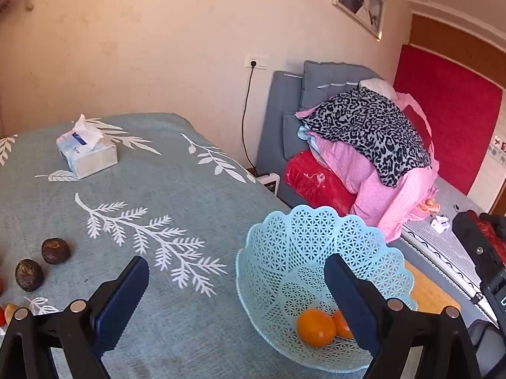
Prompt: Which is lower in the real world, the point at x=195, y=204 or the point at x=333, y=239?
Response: The point at x=195, y=204.

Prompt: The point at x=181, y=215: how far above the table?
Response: 0 millimeters.

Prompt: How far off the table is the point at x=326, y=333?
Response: 36 millimeters.

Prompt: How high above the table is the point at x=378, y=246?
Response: 59 millimeters.

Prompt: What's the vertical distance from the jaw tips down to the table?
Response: 131 millimeters.

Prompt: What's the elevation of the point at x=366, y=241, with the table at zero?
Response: 53 millimeters.

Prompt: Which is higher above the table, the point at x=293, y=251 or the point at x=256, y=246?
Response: The point at x=256, y=246.

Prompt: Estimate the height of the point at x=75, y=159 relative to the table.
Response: 42 millimeters.

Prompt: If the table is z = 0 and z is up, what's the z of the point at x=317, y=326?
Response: 37 millimeters.

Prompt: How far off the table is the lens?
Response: 234 millimeters.

